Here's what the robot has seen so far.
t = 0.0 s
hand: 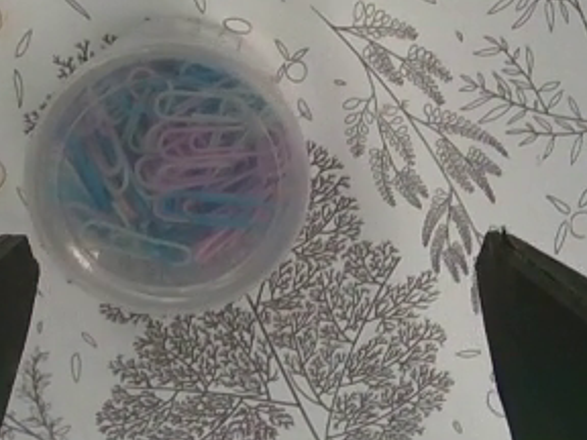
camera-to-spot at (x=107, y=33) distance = 20 centimeters
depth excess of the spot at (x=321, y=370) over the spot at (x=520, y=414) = 12 centimeters
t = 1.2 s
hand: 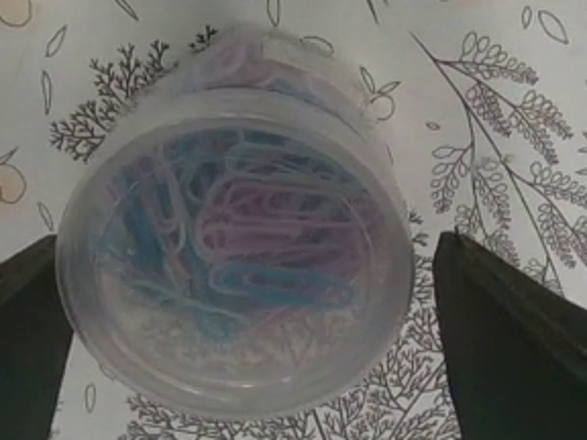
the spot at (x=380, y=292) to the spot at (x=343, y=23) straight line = 6 centimeters
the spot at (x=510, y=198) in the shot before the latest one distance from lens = 23 centimeters
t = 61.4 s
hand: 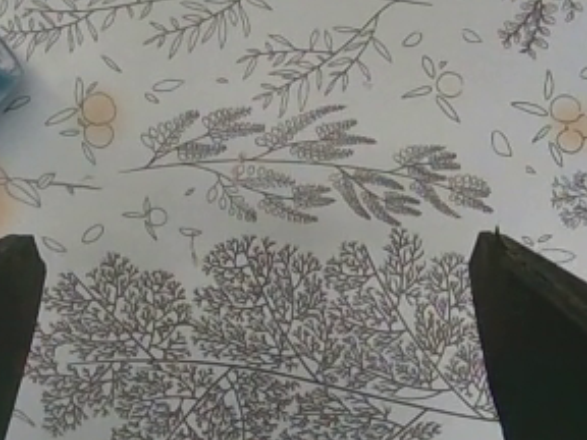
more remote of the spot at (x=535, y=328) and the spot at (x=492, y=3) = The spot at (x=492, y=3)
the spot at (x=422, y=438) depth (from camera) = 26 centimeters
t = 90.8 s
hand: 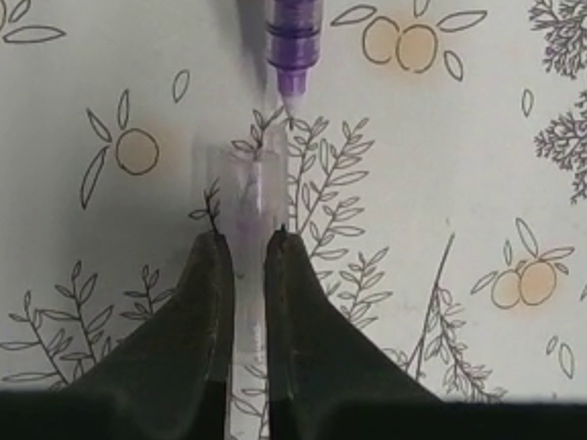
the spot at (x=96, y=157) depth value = 14 centimeters
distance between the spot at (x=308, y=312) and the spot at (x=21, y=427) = 7 centimeters
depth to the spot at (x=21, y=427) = 3 centimeters
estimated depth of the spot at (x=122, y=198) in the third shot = 24 centimeters
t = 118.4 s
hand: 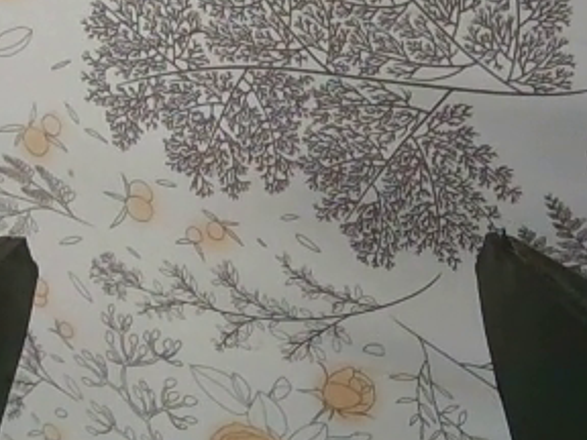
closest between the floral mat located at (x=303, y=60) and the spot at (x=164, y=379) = The floral mat located at (x=303, y=60)
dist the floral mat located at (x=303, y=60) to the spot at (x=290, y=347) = 10 centimeters
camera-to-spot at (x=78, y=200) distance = 29 centimeters
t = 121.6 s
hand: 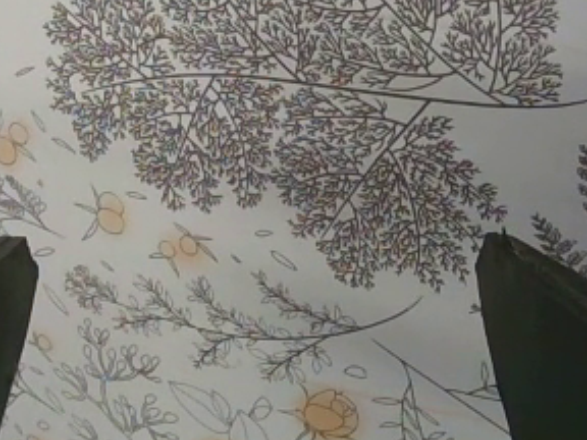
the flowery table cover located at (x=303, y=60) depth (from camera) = 21 centimeters
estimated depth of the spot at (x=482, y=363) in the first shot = 25 centimeters
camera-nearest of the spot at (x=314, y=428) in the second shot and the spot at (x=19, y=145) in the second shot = The spot at (x=19, y=145) in the second shot
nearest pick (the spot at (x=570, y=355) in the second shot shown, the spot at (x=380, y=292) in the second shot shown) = The spot at (x=570, y=355) in the second shot shown
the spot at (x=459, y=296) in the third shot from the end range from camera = 18 centimeters
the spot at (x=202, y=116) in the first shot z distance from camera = 19 centimeters
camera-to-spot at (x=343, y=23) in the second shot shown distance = 17 centimeters
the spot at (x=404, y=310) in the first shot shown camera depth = 24 centimeters
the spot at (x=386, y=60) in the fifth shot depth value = 22 centimeters
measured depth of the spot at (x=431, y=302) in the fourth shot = 17 centimeters
